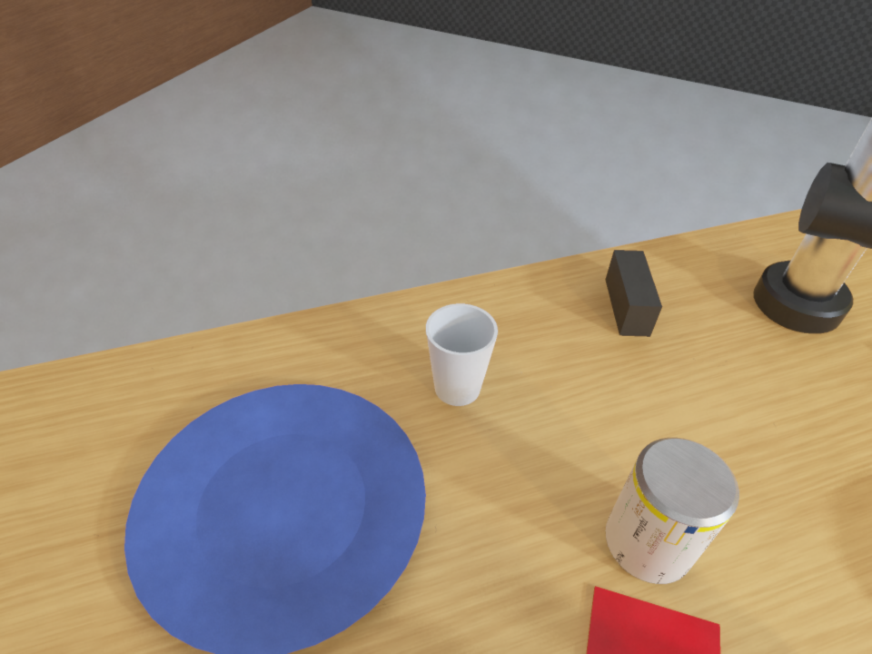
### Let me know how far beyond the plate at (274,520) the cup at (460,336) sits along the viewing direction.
9.5 centimetres

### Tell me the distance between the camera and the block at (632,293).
67.2 centimetres

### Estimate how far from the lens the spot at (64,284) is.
179.4 centimetres

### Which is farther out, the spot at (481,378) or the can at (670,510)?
the spot at (481,378)

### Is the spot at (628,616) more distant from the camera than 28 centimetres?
yes

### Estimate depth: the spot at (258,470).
55.6 centimetres

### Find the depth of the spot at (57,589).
48.1 centimetres

